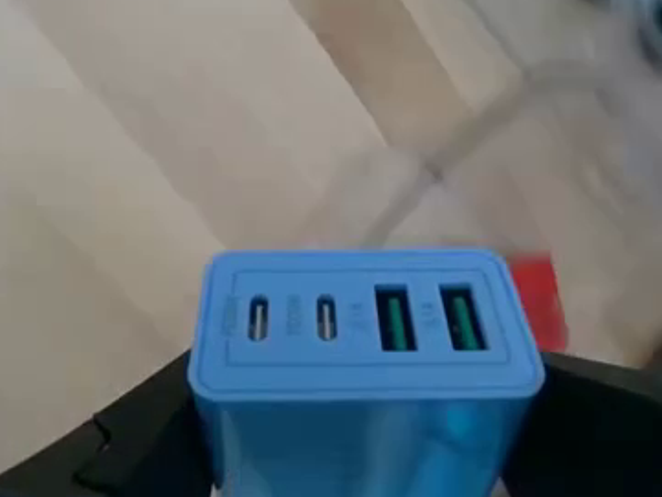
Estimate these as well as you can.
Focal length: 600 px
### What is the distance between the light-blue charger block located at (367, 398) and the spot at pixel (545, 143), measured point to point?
291mm.

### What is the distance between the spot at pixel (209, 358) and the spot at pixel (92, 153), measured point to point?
187mm.

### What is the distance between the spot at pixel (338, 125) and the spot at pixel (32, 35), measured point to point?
133mm.

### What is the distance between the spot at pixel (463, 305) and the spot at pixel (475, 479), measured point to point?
27mm.

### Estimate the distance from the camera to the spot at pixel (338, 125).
280mm.

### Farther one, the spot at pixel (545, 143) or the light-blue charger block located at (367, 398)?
The spot at pixel (545, 143).

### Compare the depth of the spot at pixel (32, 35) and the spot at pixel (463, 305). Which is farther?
The spot at pixel (32, 35).

